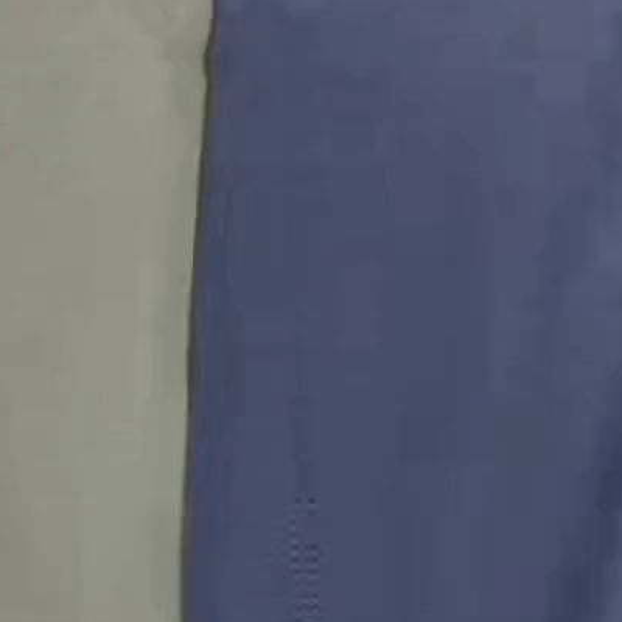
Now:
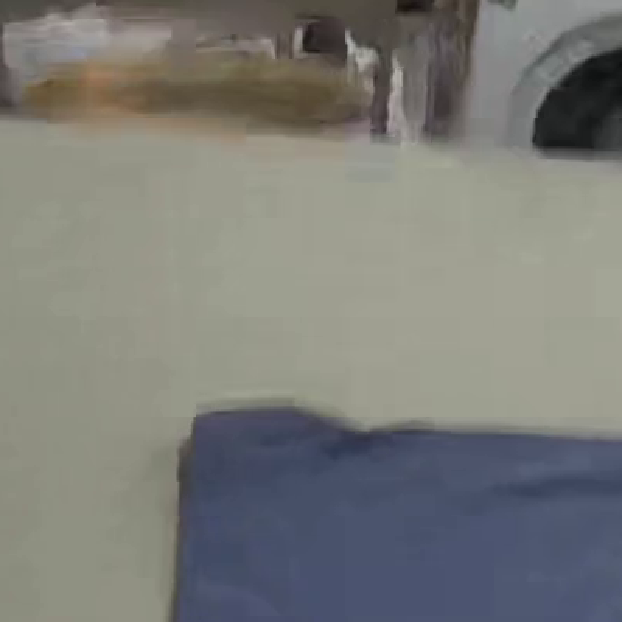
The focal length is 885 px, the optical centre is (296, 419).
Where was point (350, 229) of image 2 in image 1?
out of view
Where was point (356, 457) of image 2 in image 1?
out of view
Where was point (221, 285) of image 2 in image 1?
out of view
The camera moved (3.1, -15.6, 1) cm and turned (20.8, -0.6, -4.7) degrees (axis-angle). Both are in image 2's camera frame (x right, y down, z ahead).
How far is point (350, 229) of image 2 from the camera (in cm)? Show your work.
Same point in image 1: out of view, so can't triangulate
Depth by eye ≈ 68.3 cm
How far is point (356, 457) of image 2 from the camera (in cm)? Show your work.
Same point in image 1: out of view, so can't triangulate
Depth by eye ≈ 39.2 cm
